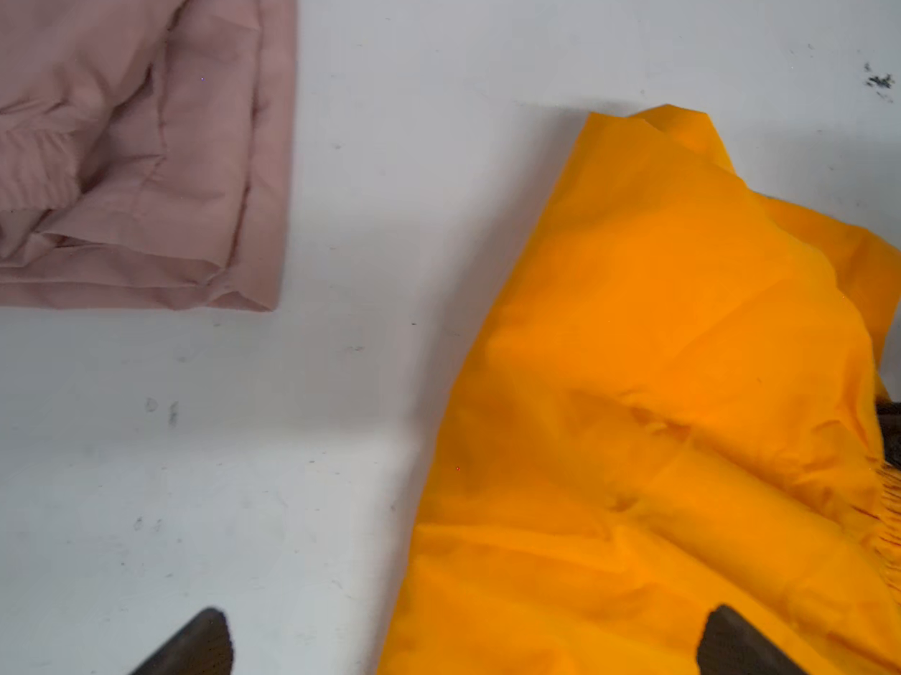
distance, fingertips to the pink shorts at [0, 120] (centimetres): 24.3
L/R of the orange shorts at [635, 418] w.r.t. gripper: right
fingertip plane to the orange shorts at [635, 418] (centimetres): 12.4
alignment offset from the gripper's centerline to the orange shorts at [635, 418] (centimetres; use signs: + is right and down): [8.1, 3.7]
